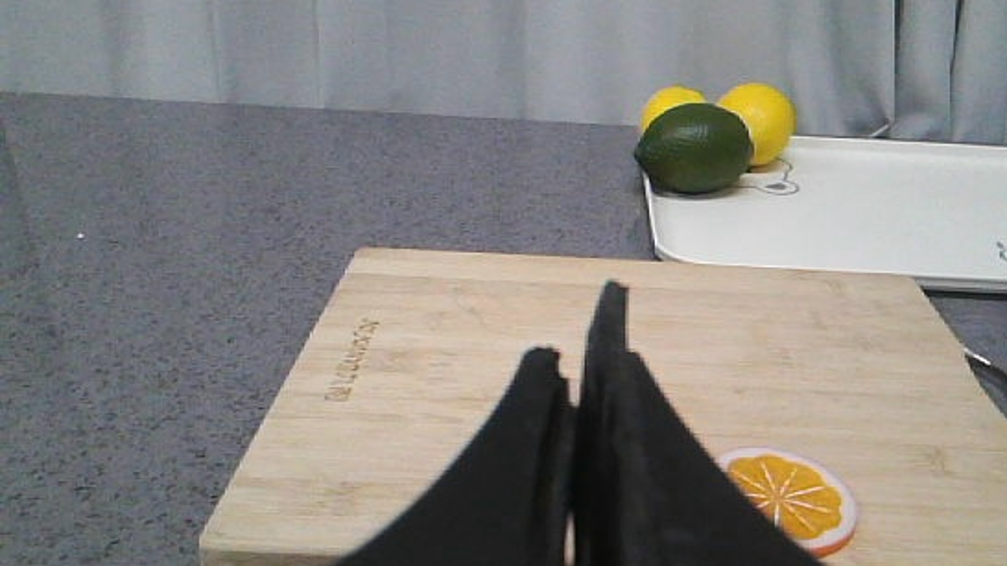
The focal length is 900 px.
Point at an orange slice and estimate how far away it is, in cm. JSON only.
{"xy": [801, 498], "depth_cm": 34.9}
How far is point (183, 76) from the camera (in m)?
0.830
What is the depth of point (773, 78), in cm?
83.9
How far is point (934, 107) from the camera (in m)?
0.847
